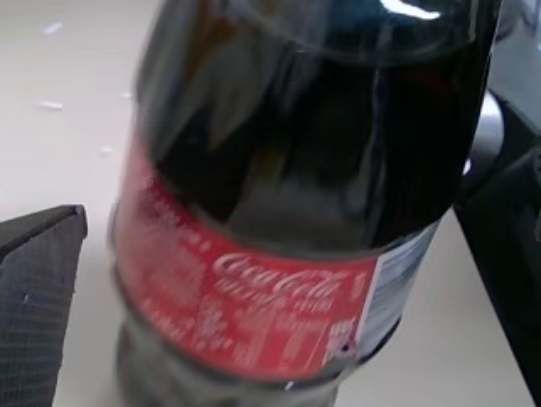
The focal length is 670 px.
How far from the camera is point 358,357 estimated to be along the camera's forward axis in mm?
122

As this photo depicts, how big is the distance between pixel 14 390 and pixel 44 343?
1.1 centimetres

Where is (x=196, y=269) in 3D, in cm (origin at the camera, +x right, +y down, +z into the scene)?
(-1.2, 1.0, 10.4)

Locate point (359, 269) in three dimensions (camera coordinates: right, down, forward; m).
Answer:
(0.013, 0.010, 0.103)

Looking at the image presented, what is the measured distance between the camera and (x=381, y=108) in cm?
9.0

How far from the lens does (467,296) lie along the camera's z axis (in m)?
0.22

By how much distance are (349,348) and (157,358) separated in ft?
0.12

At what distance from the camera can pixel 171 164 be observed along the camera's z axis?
99mm

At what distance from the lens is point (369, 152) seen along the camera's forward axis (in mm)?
93

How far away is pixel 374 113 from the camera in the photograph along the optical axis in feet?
0.30

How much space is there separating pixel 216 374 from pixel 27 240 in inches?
1.95

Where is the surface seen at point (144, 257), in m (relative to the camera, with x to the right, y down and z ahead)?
(-0.021, 0.009, 0.111)

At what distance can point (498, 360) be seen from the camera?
20.5 centimetres

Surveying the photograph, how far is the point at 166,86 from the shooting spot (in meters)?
0.10

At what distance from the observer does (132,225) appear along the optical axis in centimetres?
11.3

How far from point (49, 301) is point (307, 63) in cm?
4.6

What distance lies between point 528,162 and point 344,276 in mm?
280
